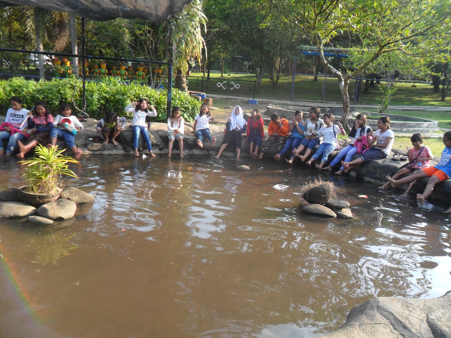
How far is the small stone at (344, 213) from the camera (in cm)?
587.9
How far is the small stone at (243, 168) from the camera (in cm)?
848.4
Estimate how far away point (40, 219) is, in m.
4.840
